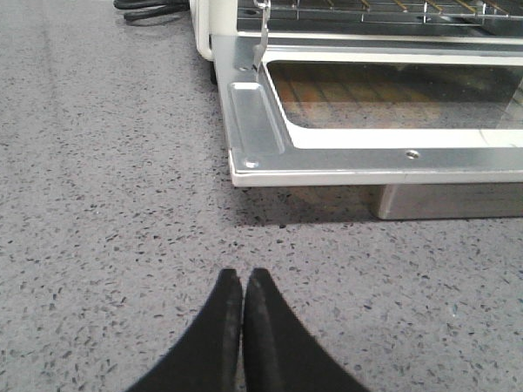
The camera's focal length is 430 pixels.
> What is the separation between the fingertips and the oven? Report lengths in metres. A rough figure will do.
0.22
